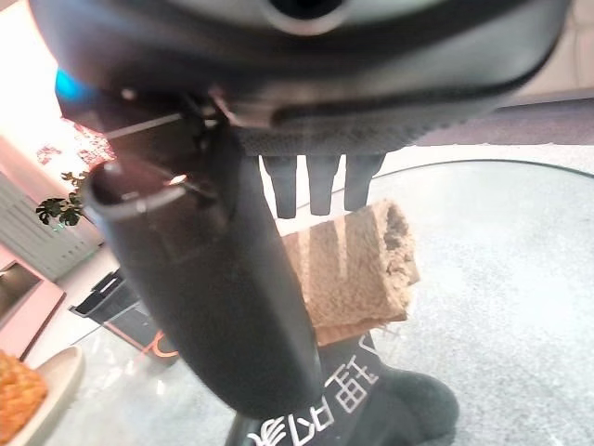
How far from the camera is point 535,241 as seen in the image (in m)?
0.560

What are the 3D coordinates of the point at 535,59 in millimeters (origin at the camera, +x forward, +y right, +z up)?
(46, 40, 28)

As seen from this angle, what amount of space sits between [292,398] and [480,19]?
0.102 meters

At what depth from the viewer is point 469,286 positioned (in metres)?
0.566

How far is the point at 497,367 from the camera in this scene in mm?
434

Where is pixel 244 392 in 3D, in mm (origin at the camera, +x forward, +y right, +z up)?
(84, -15, -48)

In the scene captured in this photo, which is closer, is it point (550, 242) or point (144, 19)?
point (144, 19)

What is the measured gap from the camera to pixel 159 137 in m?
0.054

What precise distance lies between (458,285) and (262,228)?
63.0 centimetres

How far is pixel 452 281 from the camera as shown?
23.52 inches

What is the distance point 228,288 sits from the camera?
0.219 feet

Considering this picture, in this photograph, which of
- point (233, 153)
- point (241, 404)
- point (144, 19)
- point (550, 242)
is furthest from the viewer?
point (550, 242)

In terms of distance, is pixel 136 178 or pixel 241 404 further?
pixel 241 404

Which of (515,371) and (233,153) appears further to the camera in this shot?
(515,371)

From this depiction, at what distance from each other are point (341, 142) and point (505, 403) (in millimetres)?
511

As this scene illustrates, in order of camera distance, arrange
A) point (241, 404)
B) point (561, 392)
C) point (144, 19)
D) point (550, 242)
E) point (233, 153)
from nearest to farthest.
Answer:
1. point (144, 19)
2. point (233, 153)
3. point (241, 404)
4. point (561, 392)
5. point (550, 242)

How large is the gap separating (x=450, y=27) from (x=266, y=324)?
0.072 meters

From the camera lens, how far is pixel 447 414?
1.324ft

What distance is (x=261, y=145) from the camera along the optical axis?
0.067m

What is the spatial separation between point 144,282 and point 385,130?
0.064 m

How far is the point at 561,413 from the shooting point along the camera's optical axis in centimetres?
35.3

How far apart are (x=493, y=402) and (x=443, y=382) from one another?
0.230 ft

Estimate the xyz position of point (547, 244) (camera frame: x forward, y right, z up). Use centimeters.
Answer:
(54.0, 49.0, -2.7)
